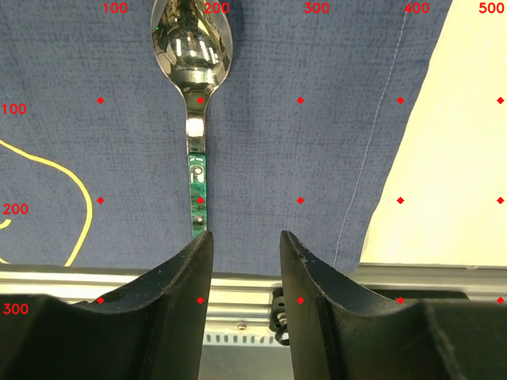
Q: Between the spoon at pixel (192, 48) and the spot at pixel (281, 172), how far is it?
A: Somewhere around 102 mm.
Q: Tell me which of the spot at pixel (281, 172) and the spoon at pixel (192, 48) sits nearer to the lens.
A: The closer one is the spoon at pixel (192, 48).
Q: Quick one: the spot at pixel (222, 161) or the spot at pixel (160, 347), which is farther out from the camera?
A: Probably the spot at pixel (222, 161).
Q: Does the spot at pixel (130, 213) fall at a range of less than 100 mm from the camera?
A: No
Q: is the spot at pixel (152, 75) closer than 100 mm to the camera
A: No
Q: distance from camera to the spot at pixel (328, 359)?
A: Around 61 mm.
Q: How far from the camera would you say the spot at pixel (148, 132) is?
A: Depth: 202 mm.
